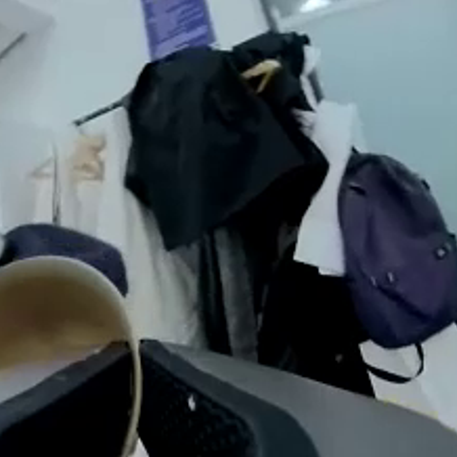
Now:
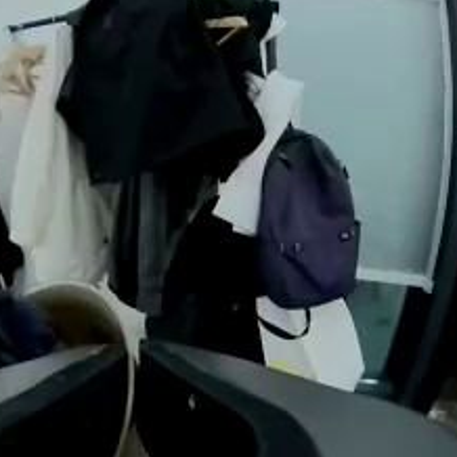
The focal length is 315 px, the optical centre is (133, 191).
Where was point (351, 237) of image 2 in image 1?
[448, 254]
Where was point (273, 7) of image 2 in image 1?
[303, 41]
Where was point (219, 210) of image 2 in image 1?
[299, 255]
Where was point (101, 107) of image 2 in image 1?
[164, 176]
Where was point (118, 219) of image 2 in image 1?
[201, 282]
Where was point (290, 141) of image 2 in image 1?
[358, 167]
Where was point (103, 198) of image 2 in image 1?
[185, 264]
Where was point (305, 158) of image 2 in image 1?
[378, 180]
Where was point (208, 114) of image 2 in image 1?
[264, 159]
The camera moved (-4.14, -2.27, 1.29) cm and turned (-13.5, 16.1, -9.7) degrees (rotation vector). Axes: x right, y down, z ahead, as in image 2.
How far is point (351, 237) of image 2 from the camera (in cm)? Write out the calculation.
In image 1: (448, 254)
Lens distortion: too large to triangulate
Depth by eye ≈ 59.6 cm
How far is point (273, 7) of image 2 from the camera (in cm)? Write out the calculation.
In image 1: (303, 41)
Lens distortion: too large to triangulate
Depth by eye ≈ 68.9 cm
